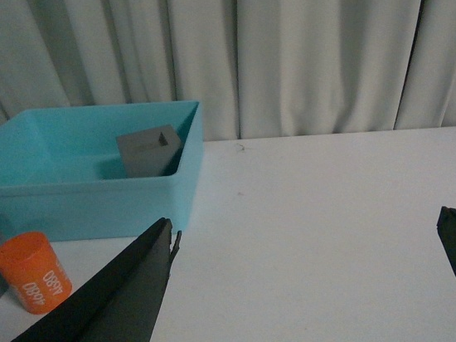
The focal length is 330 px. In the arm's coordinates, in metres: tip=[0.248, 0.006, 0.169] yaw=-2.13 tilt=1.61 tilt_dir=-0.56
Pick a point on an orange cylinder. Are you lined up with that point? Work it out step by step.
Orange cylinder: pixel (30, 266)
Spot straight below the gripper: below the image
Gap right in the image ≈ -0.250 m
Gap up in the image ≈ 0.157 m
Image right, in the arm's axes = (cos(yaw), sin(yaw)) = (cos(-2.13), sin(-2.13)) = (-0.531, -0.848)
Image up, in the arm's axes = (-sin(yaw), cos(yaw)) = (0.848, -0.531)
Move = gap right * image right + gap up * image up = -0.250 * (-0.531, -0.848) + 0.157 * (0.848, -0.531) = (0.266, 0.129) m
Target = tip + move = (0.248, 0.006) + (0.266, 0.129) = (0.514, 0.135) m
Distance to move = sqrt(0.266^2 + 0.129^2) = 0.296 m
Lined up (within 0.02 m)? 0.296 >= 0.02, so no
